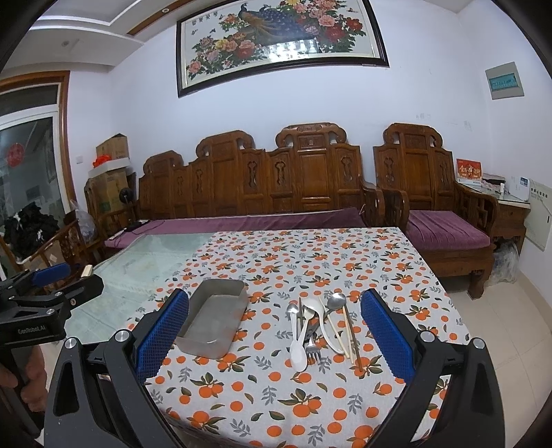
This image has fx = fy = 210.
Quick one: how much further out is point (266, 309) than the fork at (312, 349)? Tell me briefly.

Estimated 0.126 m.

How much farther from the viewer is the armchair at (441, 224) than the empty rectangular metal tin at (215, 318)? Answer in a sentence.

The gap is 0.514 m.

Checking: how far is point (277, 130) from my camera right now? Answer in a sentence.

That's 1.494 m.

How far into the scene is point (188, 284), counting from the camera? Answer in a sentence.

That's 0.610 m.

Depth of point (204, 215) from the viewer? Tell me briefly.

1.734 m from the camera.

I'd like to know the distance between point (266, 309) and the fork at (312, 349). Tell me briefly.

Looks like 0.159 m.

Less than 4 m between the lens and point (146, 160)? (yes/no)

yes

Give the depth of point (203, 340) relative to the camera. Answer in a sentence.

It's 0.398 m away.

